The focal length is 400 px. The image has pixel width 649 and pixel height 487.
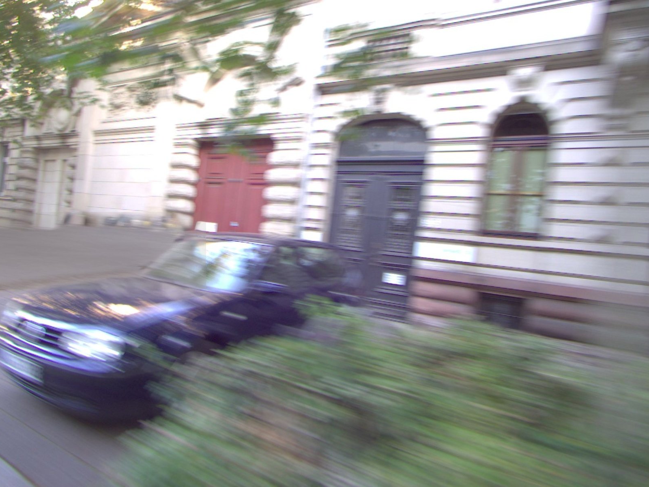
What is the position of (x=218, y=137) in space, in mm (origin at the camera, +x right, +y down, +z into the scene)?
(-979, -944, 3709)

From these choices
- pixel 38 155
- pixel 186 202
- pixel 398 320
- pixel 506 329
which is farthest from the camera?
pixel 38 155

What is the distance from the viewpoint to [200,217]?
1090 cm

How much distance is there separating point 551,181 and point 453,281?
7.59 ft

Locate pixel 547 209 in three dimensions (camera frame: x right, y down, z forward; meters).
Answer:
(3.84, -0.56, 7.00)

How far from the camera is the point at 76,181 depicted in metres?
13.0

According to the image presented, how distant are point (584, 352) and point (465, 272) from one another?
2.10 meters

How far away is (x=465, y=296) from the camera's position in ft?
23.4

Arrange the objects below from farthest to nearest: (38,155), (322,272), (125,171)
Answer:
(38,155) > (125,171) > (322,272)

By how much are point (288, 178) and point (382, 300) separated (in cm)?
333

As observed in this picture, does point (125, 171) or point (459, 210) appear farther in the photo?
point (125, 171)

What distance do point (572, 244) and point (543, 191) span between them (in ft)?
3.87

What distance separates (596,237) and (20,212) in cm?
1802

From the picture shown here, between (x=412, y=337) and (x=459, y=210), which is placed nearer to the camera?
(x=412, y=337)

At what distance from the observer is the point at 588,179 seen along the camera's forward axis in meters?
6.45

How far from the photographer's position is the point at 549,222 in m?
6.77

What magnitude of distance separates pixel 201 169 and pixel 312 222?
13.3 ft

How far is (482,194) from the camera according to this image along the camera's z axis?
747cm

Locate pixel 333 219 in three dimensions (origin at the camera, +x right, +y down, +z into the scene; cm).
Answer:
(19, -52, 893)

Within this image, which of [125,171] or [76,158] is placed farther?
[76,158]

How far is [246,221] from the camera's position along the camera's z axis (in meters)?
10.1

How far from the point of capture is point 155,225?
10815 millimetres

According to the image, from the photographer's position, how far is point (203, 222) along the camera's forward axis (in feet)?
35.6
